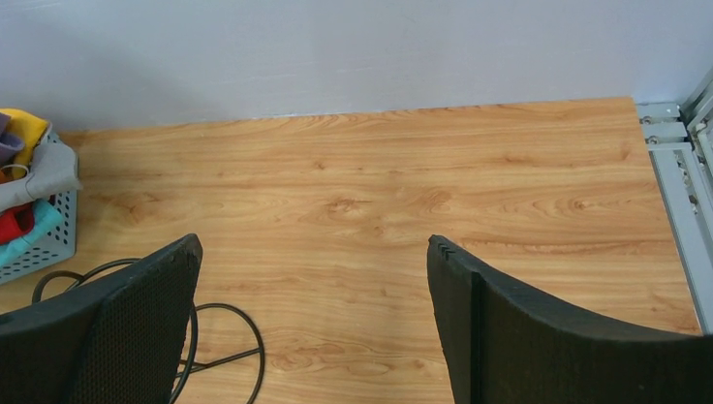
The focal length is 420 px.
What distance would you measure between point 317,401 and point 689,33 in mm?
550

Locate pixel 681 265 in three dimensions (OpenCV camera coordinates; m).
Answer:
(0.330, 0.065, 0.442)

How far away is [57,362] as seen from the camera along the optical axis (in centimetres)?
6.9

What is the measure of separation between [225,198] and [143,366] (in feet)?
1.626

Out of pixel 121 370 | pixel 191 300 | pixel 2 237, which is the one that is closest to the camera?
pixel 121 370

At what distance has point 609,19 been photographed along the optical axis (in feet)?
1.442

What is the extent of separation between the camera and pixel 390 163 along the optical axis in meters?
0.555

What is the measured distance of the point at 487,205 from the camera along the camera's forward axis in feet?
1.660

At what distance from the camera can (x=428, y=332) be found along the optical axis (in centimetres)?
45.3

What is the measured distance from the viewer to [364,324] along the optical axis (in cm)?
46.7

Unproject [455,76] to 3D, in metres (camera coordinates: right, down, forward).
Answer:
(0.124, -0.158, 0.525)

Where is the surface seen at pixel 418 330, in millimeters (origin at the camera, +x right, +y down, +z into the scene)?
(65, 138, 456)

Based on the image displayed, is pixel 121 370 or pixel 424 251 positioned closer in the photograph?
pixel 121 370

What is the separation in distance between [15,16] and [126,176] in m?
0.248

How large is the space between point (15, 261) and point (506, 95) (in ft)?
2.216

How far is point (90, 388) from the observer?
78mm

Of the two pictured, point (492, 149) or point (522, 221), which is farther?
point (492, 149)

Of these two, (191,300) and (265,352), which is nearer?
(191,300)

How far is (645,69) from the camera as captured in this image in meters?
0.498

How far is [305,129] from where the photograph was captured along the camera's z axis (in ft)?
1.989

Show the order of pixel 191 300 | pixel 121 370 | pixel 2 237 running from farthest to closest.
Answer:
pixel 2 237 → pixel 191 300 → pixel 121 370

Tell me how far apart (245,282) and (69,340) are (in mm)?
457

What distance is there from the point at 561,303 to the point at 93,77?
66.3 cm
